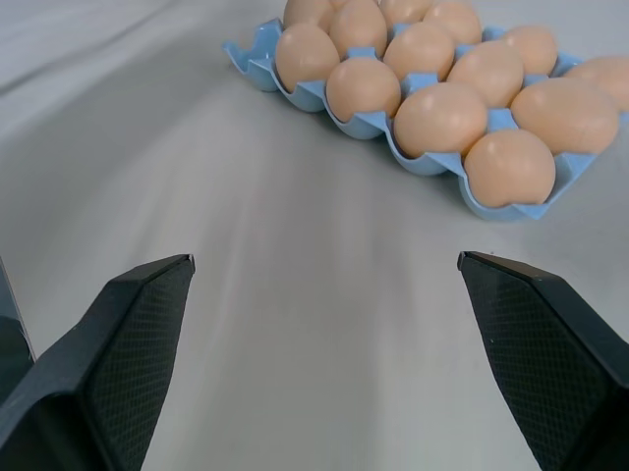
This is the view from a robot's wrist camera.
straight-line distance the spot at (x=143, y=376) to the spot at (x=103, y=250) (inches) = 6.2
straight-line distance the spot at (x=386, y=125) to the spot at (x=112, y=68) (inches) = 9.7
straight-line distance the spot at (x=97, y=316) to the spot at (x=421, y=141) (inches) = 6.8
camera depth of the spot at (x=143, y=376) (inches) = 2.8
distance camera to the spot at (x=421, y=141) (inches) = 7.7
